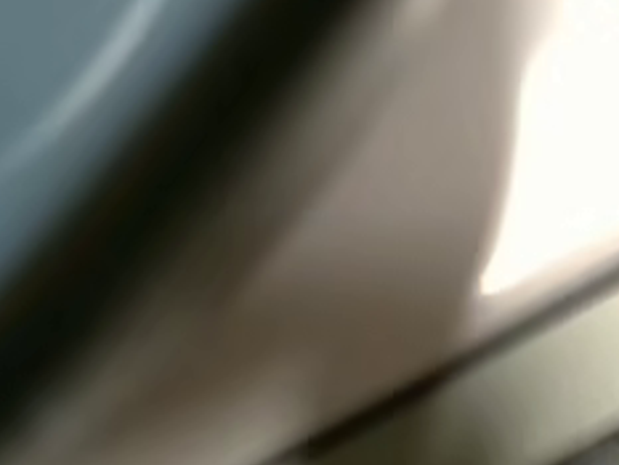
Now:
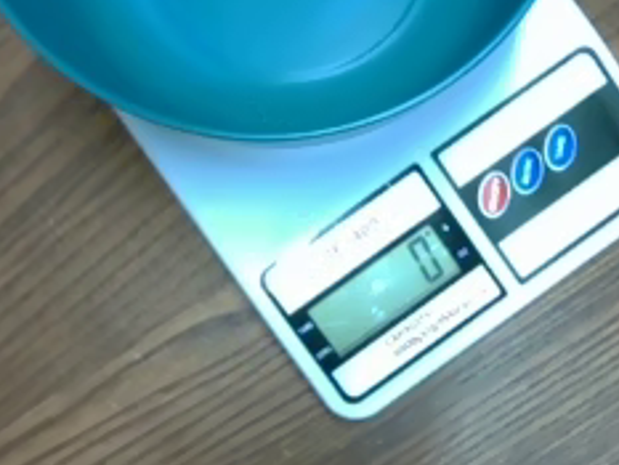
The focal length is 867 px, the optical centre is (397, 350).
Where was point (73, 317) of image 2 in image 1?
out of view
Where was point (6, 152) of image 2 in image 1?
out of view
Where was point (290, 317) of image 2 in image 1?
out of view
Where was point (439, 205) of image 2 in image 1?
out of view
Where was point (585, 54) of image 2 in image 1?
out of view
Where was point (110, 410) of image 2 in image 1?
out of view
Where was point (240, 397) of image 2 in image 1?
out of view
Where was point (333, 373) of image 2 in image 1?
out of view
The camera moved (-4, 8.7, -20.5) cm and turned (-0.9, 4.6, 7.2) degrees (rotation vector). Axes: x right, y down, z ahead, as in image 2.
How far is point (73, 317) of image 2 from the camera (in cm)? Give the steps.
Match in image 1: out of view, so can't triangulate
Estimated depth: about 31.6 cm
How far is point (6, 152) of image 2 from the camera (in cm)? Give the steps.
Match in image 1: out of view, so can't triangulate
Estimated depth: about 31.8 cm
